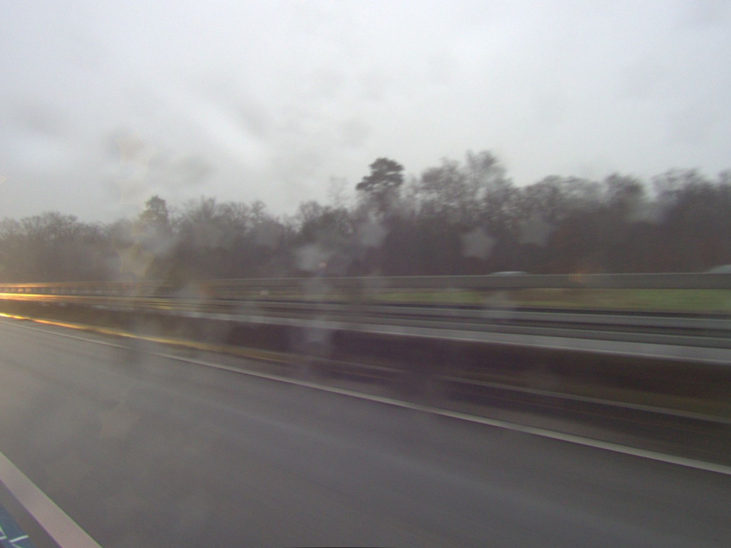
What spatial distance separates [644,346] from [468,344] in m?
2.94

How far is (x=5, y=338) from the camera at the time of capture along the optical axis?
38.9ft

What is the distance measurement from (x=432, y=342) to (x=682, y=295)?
12.4ft

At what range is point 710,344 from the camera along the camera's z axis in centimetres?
522

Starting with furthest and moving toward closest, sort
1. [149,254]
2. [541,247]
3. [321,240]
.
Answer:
[149,254] → [321,240] → [541,247]

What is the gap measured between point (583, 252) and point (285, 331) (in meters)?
6.44

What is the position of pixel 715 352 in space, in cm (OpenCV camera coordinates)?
(382, 84, 519)

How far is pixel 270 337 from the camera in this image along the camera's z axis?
924 centimetres

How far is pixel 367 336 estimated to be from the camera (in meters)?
8.95

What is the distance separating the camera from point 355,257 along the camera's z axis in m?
56.8

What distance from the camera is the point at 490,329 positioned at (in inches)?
263

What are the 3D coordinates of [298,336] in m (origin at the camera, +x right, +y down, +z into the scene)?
(-1.33, 1.19, 8.89)

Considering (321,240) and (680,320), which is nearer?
(680,320)

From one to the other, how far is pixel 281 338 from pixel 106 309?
992cm

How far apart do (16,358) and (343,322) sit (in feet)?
21.5

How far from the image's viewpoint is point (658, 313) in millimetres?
6089

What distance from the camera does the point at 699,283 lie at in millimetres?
5387

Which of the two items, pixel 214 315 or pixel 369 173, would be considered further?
pixel 214 315

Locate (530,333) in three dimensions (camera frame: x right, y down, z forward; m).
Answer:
(2.25, 0.79, 6.38)

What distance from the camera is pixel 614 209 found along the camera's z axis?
5949 millimetres

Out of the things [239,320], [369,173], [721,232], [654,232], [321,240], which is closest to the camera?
[369,173]

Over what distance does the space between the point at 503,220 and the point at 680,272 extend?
2.21 m
